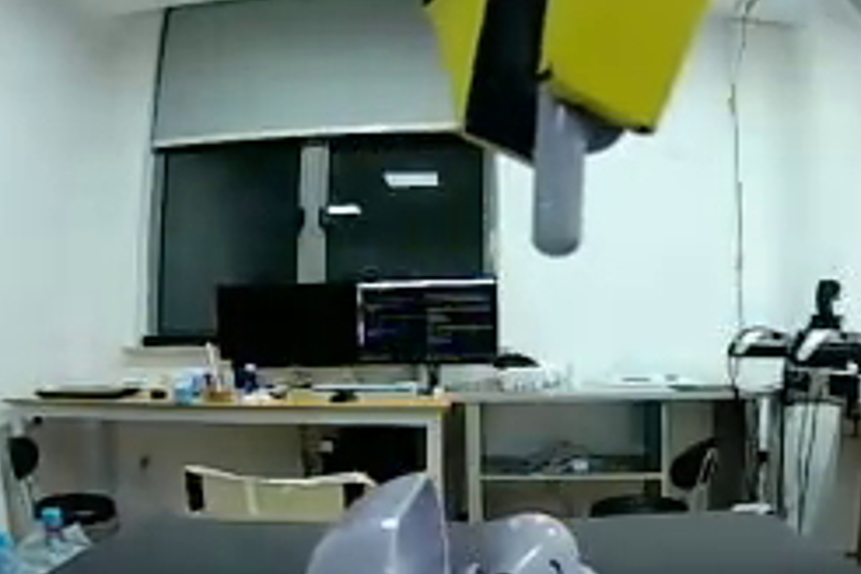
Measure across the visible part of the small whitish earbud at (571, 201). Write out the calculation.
Actual size ≈ 2.1 cm
Endpoints: (568, 255), (578, 108)
Size in pixels = √((578 - 568)² + (255 - 108)²) = 147 px
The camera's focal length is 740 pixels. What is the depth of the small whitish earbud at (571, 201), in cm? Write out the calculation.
Depth = focal length · actual size / size in pixels = 740 · 2.1 / 147 = 10.6 cm
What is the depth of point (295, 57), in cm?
295.5
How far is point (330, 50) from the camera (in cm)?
296.0
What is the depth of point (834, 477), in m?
2.145
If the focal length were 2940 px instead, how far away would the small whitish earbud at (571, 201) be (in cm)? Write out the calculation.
Depth = focal length · actual size / size in pixels = 2940 · 2.1 / 147 = 42.0 cm
